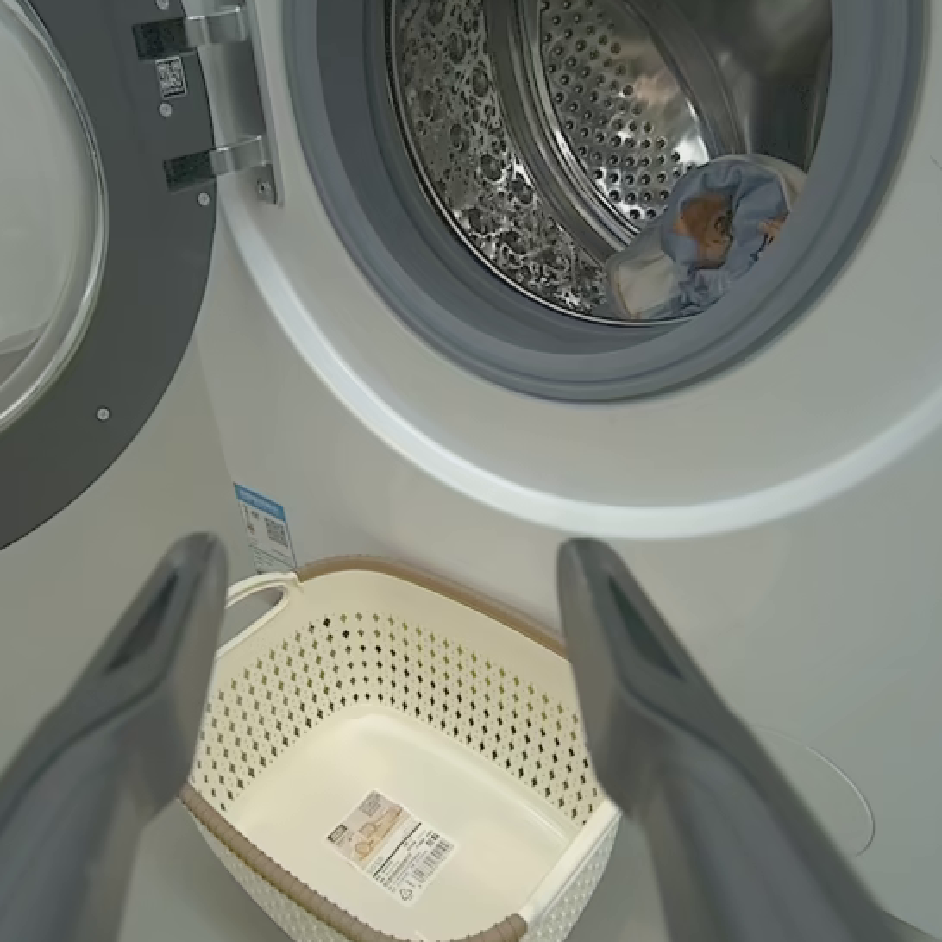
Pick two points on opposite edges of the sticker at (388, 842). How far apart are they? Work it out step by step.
Real size ≈ 7.2 cm
Edge pixels: (351, 813), (432, 877)
Size in the image = √((432 − 351)² + (877 − 813)²) = 103 px
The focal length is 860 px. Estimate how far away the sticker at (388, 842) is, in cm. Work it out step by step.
Depth = focal length × real size ÷ size in the image = 860 × 7.2 ÷ 103 = 60.1 cm
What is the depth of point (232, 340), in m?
0.615
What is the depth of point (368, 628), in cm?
64.0
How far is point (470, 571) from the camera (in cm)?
57.8
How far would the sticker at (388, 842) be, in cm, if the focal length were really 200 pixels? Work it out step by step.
Depth = focal length × real size ÷ size in the image = 200 × 7.2 ÷ 103 = 14.0 cm
